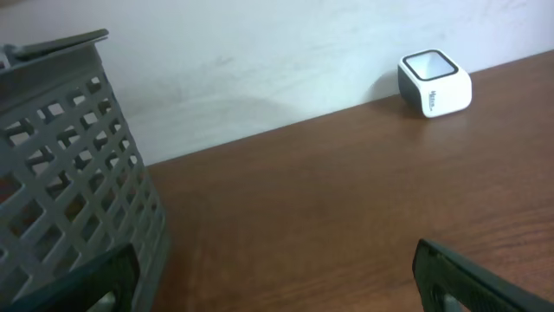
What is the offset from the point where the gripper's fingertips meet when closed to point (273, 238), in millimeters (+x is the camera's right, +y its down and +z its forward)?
(-5, 74, 273)

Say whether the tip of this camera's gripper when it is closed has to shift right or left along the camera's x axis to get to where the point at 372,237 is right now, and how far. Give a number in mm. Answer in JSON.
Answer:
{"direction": "right", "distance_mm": 113}

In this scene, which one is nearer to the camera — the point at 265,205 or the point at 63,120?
the point at 63,120

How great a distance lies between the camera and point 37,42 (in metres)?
0.520

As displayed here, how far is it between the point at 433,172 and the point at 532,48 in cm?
48.8

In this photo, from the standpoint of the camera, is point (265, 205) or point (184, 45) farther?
point (184, 45)

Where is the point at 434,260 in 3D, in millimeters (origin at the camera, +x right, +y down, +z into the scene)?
(47, 31, 83)

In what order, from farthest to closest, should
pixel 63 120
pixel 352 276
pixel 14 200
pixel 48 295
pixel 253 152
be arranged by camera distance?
pixel 253 152 > pixel 352 276 > pixel 63 120 > pixel 14 200 > pixel 48 295

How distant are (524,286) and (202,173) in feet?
1.591

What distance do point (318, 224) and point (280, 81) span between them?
342 mm

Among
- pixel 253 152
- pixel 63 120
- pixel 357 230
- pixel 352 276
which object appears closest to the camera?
pixel 63 120

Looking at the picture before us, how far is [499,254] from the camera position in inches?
10.78

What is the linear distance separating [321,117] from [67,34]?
1.703 ft

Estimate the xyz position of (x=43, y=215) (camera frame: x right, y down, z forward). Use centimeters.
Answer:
(-16.1, 4.0, 19.2)

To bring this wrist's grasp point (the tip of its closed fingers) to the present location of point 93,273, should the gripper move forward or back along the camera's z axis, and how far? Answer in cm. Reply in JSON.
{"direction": "back", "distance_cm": 2.3}

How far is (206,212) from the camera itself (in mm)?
450

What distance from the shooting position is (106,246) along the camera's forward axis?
0.256 metres

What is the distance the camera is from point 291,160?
0.512 meters

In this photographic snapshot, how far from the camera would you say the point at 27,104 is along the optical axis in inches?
7.71

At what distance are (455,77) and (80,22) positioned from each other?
0.678m

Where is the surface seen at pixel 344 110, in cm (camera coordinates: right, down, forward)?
(15.0, -10.3, 62.8)

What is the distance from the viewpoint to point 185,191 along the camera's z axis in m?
0.515

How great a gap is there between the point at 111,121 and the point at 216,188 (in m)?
0.226

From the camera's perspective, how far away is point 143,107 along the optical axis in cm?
59.6

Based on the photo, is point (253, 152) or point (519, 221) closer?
point (519, 221)

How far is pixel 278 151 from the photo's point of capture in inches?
21.83

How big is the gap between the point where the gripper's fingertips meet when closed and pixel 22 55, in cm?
22.3
